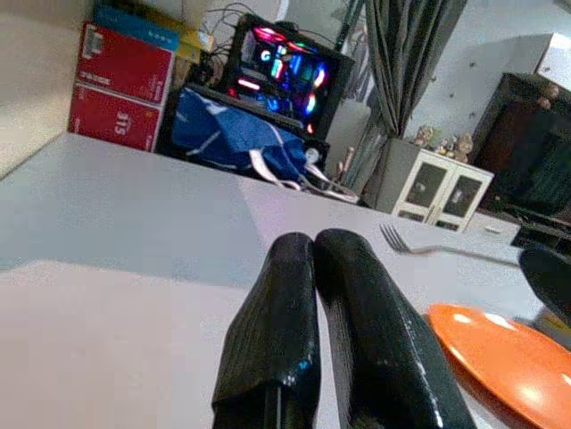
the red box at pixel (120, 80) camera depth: 26.1 inches
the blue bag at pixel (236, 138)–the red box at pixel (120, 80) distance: 10.4 inches
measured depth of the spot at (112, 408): 8.7 inches
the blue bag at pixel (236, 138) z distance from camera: 32.9 inches
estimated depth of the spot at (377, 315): 2.6 inches
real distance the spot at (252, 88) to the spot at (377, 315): 49.9 inches
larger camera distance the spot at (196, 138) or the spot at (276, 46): the spot at (276, 46)
